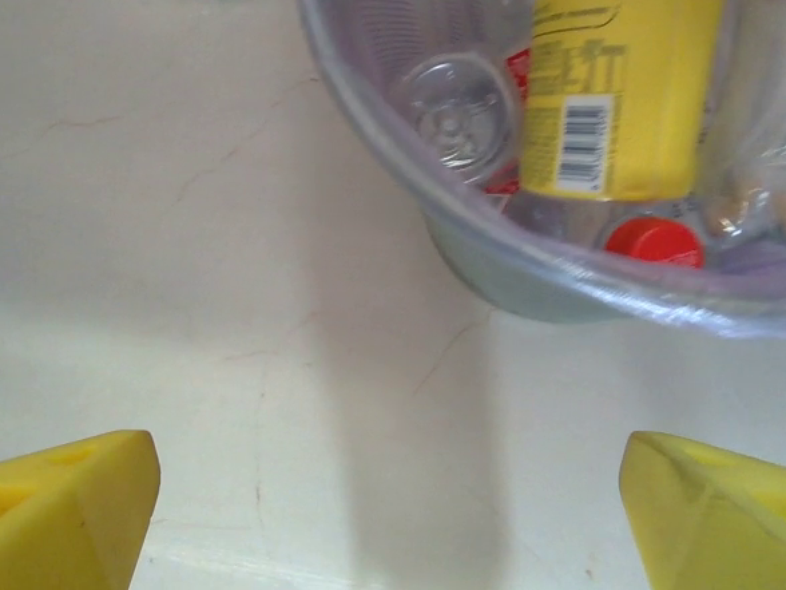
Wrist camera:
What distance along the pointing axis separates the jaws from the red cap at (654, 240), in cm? 10.1 centimeters ahead.
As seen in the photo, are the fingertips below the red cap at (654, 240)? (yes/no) Yes.
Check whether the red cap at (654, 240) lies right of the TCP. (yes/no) Yes
